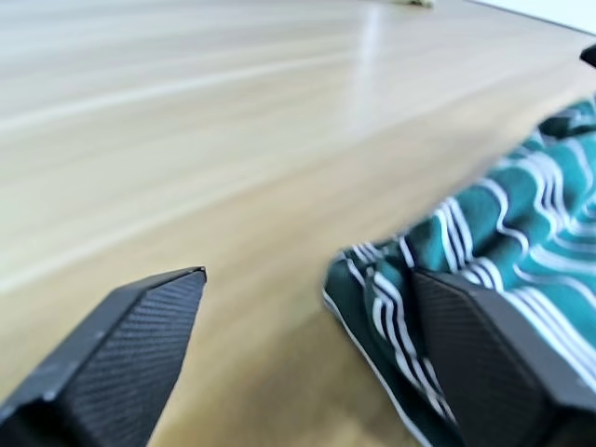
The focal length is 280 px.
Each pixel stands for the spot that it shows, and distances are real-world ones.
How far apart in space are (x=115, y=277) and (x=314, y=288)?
0.076 m

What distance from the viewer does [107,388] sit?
5.5cm

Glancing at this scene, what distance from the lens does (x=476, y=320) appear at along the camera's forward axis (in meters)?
0.063

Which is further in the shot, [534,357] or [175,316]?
[175,316]

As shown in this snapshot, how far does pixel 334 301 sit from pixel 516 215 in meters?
0.076

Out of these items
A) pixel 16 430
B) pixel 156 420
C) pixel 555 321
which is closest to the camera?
pixel 16 430

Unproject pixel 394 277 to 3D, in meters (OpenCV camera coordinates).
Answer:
(0.030, 0.012, 0.092)

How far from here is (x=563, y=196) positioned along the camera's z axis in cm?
11.4

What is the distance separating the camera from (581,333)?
92 mm

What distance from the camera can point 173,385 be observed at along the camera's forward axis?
8.2 centimetres

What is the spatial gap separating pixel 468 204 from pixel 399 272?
36 mm

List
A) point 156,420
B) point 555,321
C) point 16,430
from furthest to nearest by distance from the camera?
point 555,321, point 156,420, point 16,430

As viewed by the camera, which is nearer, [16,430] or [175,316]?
[16,430]

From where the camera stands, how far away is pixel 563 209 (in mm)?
114

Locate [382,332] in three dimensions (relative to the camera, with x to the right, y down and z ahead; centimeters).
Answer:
(2.5, 2.9, 9.0)

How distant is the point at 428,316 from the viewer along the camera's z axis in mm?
85

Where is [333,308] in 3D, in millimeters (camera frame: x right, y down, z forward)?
(12, 25, 107)

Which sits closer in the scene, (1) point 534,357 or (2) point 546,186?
(1) point 534,357

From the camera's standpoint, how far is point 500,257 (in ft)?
0.321

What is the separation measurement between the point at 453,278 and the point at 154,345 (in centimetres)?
8.1

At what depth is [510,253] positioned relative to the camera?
0.099 m

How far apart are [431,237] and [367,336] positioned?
0.130 feet

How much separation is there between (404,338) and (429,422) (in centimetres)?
2.5
